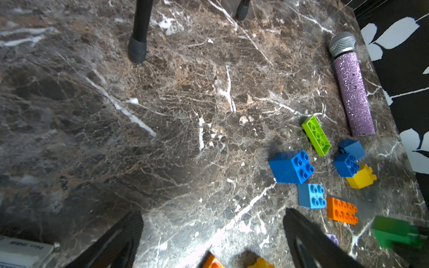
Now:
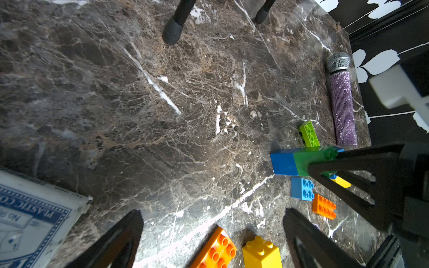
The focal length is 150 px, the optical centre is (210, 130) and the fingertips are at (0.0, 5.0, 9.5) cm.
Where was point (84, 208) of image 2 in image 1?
[42, 261]
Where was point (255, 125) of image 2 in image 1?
[247, 132]
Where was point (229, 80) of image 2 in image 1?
[210, 88]
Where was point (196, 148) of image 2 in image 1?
[176, 169]
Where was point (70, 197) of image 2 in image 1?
[25, 252]
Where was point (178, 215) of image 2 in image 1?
[161, 248]
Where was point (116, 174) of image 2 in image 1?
[84, 214]
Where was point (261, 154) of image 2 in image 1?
[257, 162]
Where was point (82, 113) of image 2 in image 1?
[42, 155]
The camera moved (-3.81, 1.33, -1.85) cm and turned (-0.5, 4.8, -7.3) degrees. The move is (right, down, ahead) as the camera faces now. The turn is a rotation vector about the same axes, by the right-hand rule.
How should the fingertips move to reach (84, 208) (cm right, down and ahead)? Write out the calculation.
In image 1: (42, 261)
Lens distortion: small
Corrected for the turn = (42, 261) rotated by (0.5, -4.8, 7.3) degrees = (-6, 248)
Shift in x = -6 - 84 = -90 px
Pixels from centre = -6 - 210 = -216 px
Depth = (focal length × move right - pixels from centre × move ahead) / shift = (150 × (-3.81) - (-216) × (-1.85)) / (-90) = (-571.5 - 399.6) / (-90) = -971.1 / (-90) = 10.8 cm
Right of the camera ≈ -9.1 cm
Down from the camera ≈ 5.3 cm
From the fingertips = (right, down, depth) - fingertips = (-9.1, 5.3, 10.8) - (0.0, 5.0, 9.5) = (-9.1, 0.3, 1.3) cm
If I closed now, would that point be between the fingertips? no
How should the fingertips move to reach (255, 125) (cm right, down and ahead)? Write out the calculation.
In image 1: (247, 132)
Lens distortion: small
Corrected for the turn = (247, 132) rotated by (0.5, -4.8, 7.3) degrees = (233, 134)
Shift in x = 233 - 255 = -22 px
Pixels from centre = 233 - 210 = 23 px
Depth = (focal length × move right - pixels from centre × move ahead) / shift = (150 × (-3.81) - 23 × (-1.85)) / (-22) = (-571.5 - (-42.55)) / (-22) = -528.95 / (-22) = 24.0 cm
Right of the camera ≈ 7.2 cm
Down from the camera ≈ -0.6 cm
From the fingertips = (right, down, depth) - fingertips = (7.2, -0.6, 24.0) - (0.0, 5.0, 9.5) = (7.2, -5.6, 14.5) cm
If I closed now, would that point be between the fingertips? no
